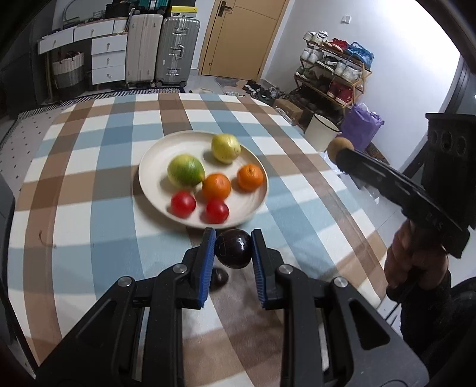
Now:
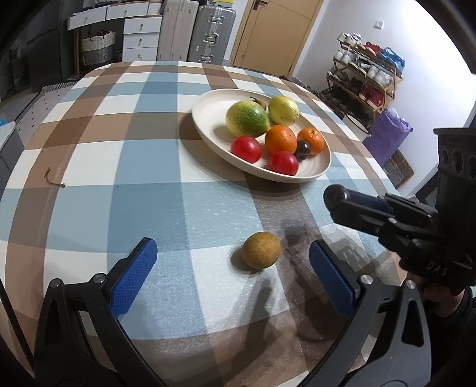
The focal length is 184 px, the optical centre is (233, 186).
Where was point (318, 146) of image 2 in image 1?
[255, 182]
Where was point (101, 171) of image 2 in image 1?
[79, 232]
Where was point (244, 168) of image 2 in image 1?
[181, 221]
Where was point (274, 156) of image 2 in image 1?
[207, 206]
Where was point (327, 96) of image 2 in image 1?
[296, 97]
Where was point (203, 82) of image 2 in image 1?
[157, 120]
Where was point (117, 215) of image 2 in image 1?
[97, 266]
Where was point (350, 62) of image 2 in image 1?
[316, 60]
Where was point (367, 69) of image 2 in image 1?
[335, 66]
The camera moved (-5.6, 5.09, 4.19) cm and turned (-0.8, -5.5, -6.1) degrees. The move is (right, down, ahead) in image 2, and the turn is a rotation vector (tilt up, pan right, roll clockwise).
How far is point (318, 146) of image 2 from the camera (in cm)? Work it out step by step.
Same point in image 1: (255, 182)
Lens distortion: too large to triangulate
Depth ≈ 23.0 cm
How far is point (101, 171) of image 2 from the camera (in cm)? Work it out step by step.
Same point in image 1: (79, 232)
Lens distortion: too large to triangulate
Depth ≈ 14.6 cm
